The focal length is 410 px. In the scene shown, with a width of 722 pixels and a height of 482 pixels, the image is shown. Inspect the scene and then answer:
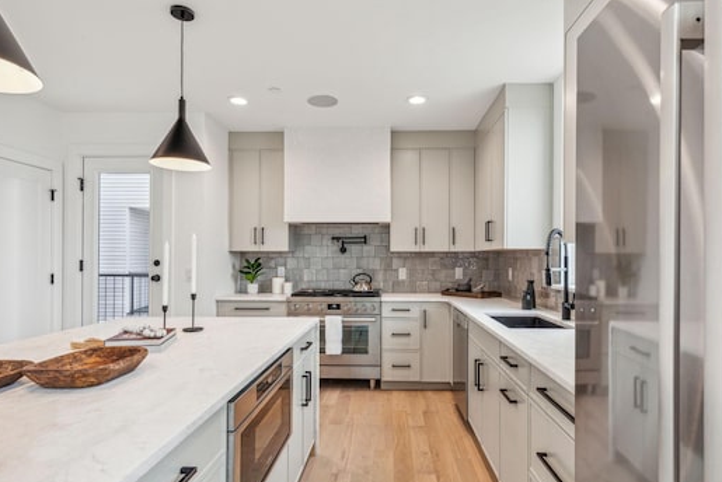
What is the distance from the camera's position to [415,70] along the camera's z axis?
293 centimetres

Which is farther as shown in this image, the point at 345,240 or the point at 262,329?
the point at 345,240

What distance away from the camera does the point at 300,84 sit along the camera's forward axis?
10.5 feet

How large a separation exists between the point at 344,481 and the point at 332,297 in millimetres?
1888

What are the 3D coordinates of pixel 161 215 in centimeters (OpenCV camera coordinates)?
(-181, -23, 381)

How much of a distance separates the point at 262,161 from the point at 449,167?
194cm

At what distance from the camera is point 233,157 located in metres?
4.40

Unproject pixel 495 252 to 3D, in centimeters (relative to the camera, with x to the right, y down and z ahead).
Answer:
(144, 13, 432)

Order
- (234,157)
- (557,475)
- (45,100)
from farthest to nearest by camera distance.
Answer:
(234,157)
(45,100)
(557,475)

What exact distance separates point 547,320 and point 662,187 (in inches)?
87.9

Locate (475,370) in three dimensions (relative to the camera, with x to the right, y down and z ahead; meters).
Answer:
(0.77, 0.87, 2.66)

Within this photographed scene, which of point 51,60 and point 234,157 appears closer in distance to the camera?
point 51,60

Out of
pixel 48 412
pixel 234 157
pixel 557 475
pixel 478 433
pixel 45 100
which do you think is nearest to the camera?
pixel 48 412

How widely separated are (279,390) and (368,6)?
196 centimetres

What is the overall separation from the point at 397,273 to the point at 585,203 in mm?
3619

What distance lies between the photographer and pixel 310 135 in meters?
4.18

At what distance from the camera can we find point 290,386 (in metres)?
1.89

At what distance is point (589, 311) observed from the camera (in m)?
0.85

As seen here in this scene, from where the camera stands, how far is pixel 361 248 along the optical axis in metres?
4.55

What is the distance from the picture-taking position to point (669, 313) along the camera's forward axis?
54 centimetres

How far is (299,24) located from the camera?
2.40 m

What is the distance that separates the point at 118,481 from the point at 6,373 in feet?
2.53

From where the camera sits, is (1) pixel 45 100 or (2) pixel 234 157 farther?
(2) pixel 234 157
